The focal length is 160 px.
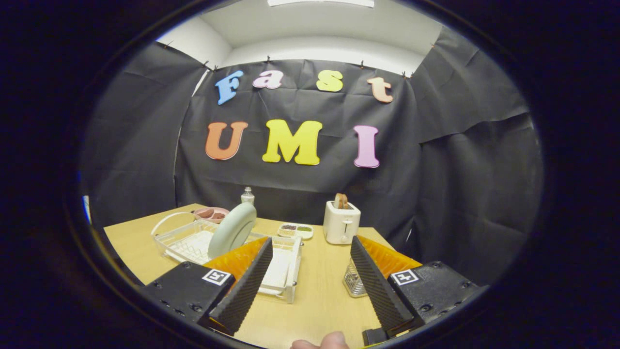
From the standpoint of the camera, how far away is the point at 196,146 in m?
0.850

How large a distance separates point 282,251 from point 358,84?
1191mm

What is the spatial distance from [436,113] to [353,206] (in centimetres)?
82.4

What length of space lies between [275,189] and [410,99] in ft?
4.001

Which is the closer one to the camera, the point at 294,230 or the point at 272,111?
the point at 294,230

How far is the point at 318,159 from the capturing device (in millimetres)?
888

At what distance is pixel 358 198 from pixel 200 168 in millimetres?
1060

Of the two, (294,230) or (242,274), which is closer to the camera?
(242,274)

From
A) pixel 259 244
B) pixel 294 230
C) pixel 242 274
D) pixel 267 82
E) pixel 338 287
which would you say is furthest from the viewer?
pixel 267 82

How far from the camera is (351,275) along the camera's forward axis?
29.6 centimetres

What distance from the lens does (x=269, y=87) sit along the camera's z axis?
86.3 centimetres

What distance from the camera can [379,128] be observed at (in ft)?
2.871

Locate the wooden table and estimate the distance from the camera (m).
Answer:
[320,285], 0.298 m

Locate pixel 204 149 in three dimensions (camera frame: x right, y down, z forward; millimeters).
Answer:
(-760, -226, 859)

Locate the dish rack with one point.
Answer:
[285, 271]

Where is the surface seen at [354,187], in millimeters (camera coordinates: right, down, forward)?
(234, 65, 888)

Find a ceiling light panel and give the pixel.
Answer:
(365, 3)

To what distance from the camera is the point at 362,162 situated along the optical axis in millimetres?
884

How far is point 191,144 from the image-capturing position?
84.6 cm

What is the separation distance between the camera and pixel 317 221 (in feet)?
2.914
